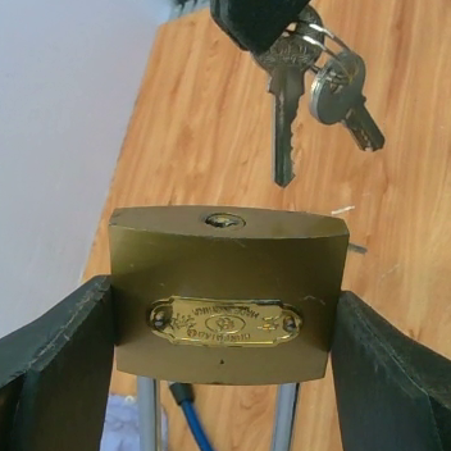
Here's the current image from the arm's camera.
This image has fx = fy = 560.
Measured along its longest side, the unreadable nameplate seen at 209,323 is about 1.4 inches.
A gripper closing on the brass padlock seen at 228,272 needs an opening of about 2.1 inches.
